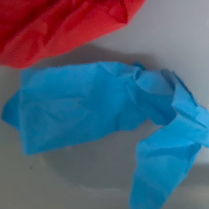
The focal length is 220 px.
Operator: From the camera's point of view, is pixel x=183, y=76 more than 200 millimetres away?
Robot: no
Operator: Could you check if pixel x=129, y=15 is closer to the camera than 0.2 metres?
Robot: yes
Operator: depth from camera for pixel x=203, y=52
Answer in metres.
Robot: 0.078
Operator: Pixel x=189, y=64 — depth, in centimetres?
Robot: 8.0
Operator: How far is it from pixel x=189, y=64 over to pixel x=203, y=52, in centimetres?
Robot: 0.7
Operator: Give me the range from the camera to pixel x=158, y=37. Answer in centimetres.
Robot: 8.1
